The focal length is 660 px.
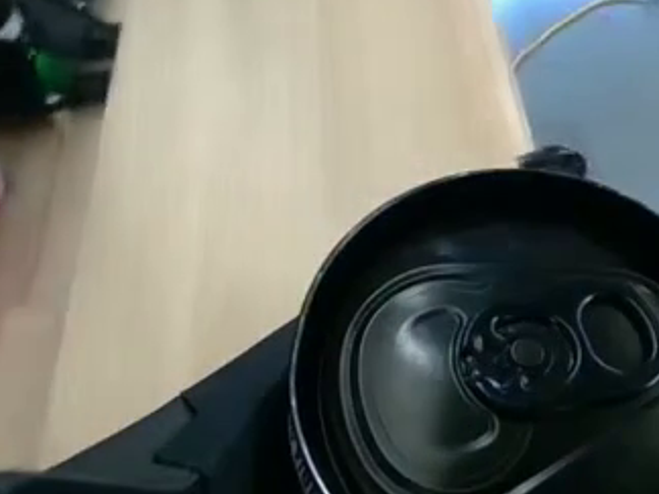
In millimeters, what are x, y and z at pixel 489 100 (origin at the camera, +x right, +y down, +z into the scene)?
(83, -76, 332)

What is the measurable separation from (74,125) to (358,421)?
517 millimetres

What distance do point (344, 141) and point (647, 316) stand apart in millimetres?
255

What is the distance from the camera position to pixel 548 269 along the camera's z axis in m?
0.08

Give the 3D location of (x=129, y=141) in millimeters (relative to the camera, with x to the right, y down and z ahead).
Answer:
(-92, -50, 332)

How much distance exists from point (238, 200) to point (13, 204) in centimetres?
26.5

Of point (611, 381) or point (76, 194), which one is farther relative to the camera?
point (76, 194)

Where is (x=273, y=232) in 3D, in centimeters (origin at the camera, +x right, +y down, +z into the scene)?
(-2.3, -0.6, 29.6)

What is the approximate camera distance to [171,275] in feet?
0.95

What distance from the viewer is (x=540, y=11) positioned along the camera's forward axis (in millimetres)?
1880

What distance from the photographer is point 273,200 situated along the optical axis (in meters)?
0.30

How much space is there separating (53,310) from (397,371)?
0.42m

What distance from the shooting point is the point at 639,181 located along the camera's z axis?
151.3 centimetres

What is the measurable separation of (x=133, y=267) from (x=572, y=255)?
0.24 metres

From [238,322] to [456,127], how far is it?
141 millimetres

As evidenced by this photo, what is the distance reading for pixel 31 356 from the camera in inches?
17.28

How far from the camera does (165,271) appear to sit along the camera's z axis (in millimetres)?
290

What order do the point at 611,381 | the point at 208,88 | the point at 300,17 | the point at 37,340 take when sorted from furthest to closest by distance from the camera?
the point at 37,340 > the point at 300,17 > the point at 208,88 > the point at 611,381

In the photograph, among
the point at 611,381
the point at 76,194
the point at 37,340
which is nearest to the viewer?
the point at 611,381

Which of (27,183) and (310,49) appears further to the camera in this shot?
(27,183)

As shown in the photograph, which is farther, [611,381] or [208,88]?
[208,88]

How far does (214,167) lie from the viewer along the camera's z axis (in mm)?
318

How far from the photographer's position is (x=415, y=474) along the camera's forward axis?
72mm
